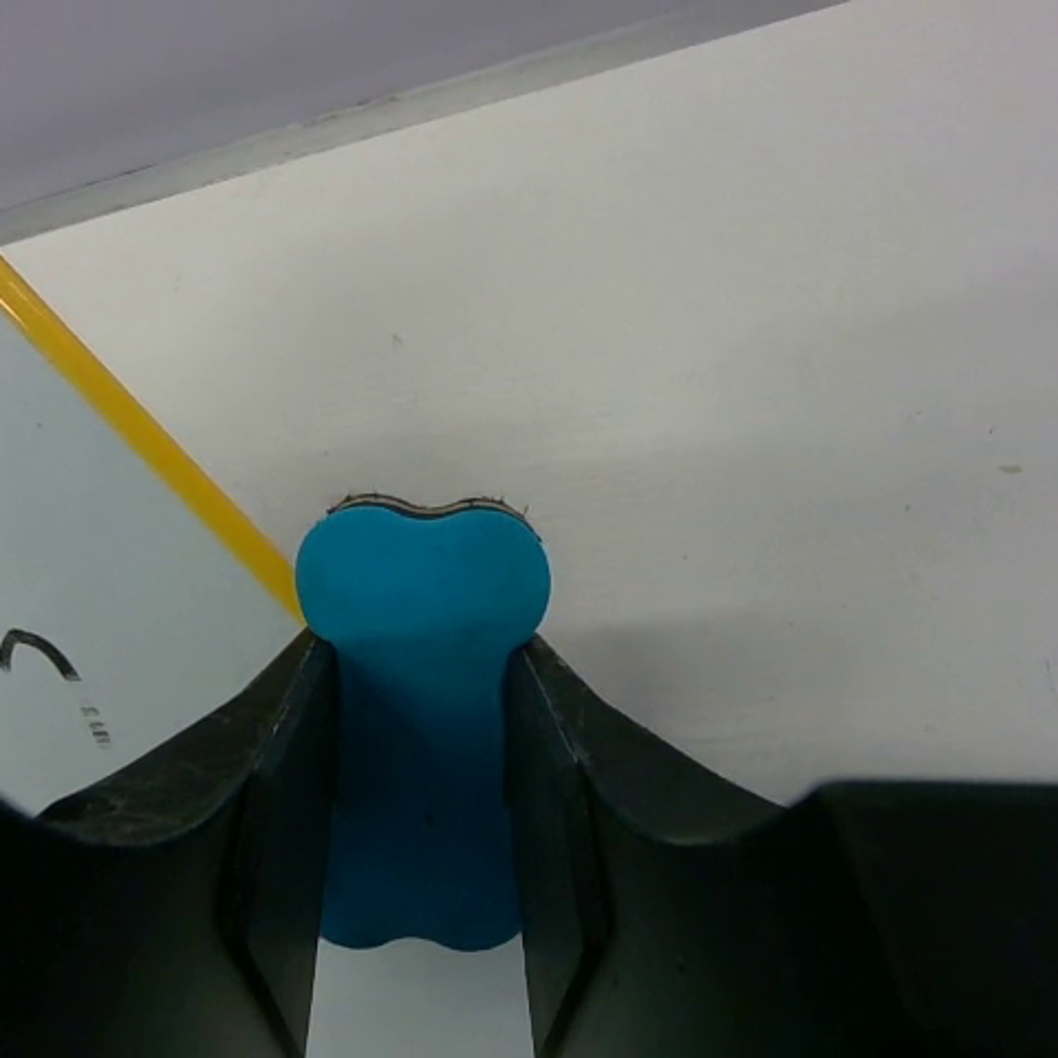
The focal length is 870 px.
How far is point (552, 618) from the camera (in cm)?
23.8
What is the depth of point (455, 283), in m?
0.287
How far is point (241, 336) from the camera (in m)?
0.312
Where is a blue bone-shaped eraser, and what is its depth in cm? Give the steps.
Position in the image: (424, 585)
Endpoints: (408, 937), (426, 510)
Size in pixels = sqrt((426 - 408)^2 + (937 - 510)^2) = 427 px
Actual size: about 6.8 cm
Distance = focal length * actual size / size in pixels = 870 * 6.8 / 427 = 13.9 cm
